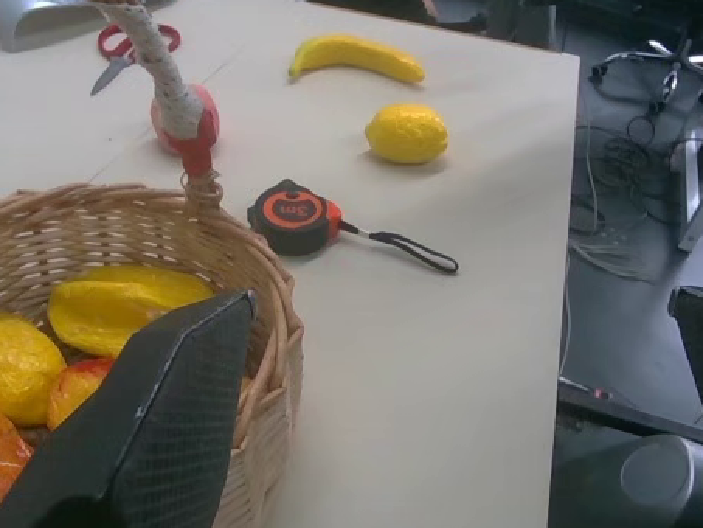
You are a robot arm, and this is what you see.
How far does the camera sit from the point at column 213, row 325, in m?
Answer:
0.09m
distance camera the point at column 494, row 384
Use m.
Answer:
0.38m
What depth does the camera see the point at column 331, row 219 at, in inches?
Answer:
18in
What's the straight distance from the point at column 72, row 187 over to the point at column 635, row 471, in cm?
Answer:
43cm
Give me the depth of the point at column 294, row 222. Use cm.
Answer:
44cm
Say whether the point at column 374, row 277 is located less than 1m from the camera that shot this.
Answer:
Yes
